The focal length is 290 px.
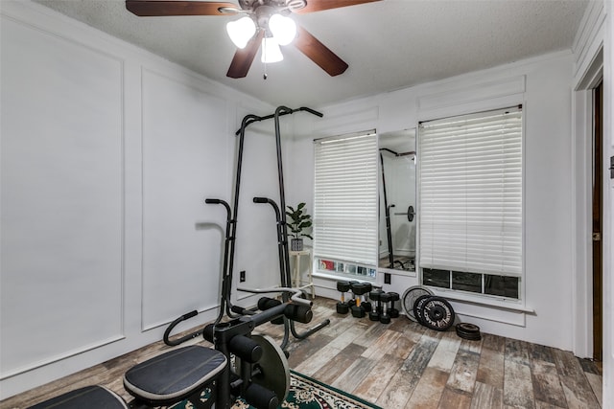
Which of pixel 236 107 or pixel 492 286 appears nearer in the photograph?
pixel 492 286

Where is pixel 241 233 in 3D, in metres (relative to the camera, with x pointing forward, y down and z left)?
(3.39, 0.34, 0.78)

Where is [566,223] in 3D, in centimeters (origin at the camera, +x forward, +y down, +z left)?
(244, 16, -221)

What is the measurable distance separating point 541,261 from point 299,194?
2.73 metres

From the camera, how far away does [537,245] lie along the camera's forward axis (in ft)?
8.39

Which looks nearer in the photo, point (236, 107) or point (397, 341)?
point (397, 341)

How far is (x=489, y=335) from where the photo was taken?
2.71 meters

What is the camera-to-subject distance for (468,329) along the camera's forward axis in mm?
2643

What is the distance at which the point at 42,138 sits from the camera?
1.96 meters

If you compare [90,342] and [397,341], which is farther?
[397,341]

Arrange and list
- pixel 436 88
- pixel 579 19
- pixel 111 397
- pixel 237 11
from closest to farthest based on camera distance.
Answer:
pixel 111 397 → pixel 237 11 → pixel 579 19 → pixel 436 88

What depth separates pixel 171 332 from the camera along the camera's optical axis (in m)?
2.70

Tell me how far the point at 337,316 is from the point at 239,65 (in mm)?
2657

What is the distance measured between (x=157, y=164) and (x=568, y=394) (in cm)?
352

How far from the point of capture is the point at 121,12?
204cm

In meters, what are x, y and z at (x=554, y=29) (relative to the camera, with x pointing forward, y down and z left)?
(2.17, -1.33, -1.88)

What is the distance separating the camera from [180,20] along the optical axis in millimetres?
2111

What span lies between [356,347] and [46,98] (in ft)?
9.92

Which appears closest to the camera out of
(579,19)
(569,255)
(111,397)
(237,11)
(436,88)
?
(111,397)

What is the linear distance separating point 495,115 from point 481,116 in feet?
0.39

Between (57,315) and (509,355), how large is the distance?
3453 mm

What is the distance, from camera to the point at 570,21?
2.07m

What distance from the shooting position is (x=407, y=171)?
3250mm
